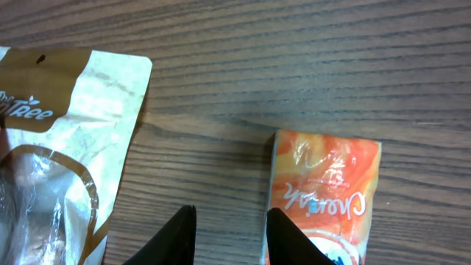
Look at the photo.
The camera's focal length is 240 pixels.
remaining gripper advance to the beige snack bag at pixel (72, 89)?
About 77 mm

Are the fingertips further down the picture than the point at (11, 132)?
Yes

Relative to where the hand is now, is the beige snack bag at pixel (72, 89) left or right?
Left

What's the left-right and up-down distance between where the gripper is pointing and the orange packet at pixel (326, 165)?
46 mm to the right / 7 mm up

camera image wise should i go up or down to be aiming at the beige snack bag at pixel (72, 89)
Up

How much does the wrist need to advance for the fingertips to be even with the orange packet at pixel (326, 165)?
About 29 mm

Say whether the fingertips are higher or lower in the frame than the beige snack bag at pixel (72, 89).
Lower

